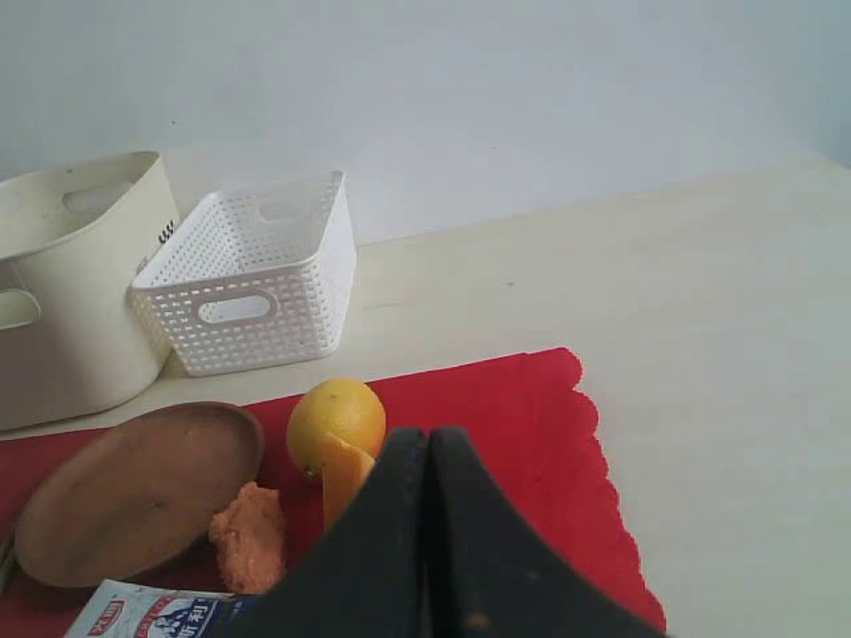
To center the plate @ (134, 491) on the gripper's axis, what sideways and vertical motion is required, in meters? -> left 0.179 m and down 0.186 m
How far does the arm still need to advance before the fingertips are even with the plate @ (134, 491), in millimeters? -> 246 mm
